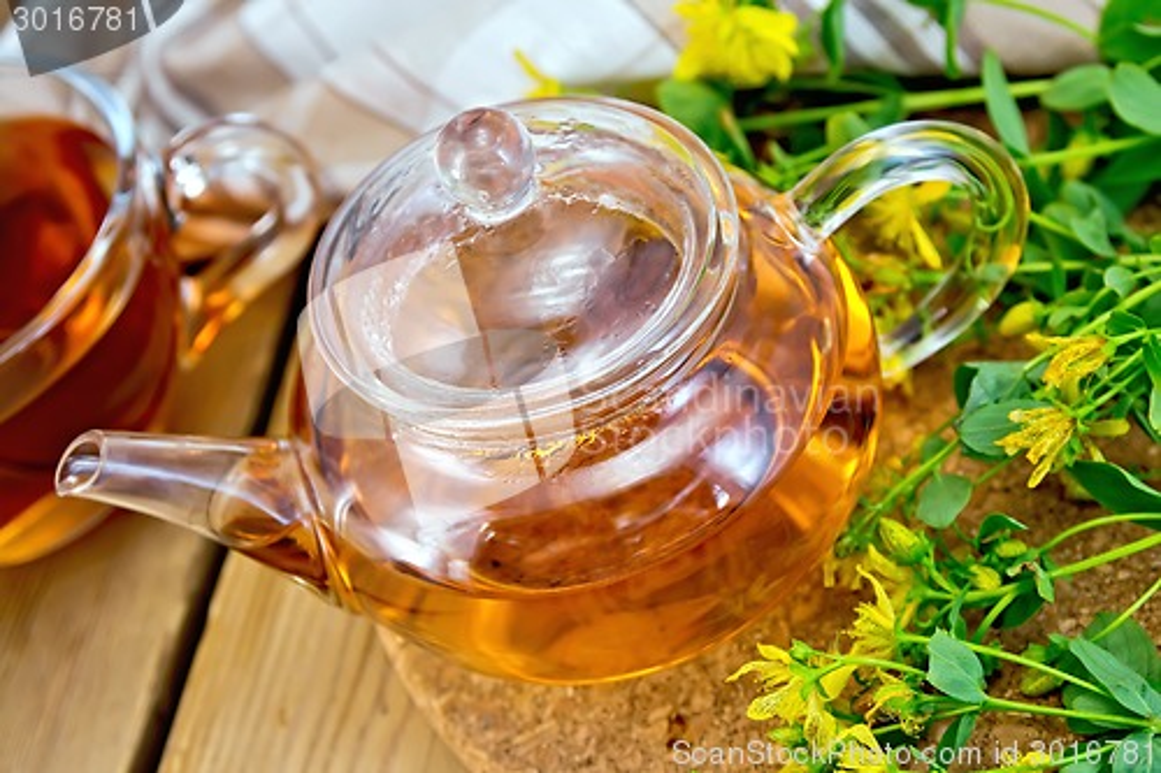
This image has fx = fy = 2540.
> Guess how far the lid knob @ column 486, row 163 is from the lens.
0.451 m, roughly.
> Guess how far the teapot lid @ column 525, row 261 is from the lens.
0.457 m, roughly.
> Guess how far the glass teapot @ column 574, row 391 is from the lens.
0.447 m, roughly.
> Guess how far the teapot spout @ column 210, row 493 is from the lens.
0.489 m, roughly.
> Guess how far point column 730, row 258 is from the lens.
0.461 m, roughly.
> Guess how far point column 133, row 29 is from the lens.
0.661 m, roughly.
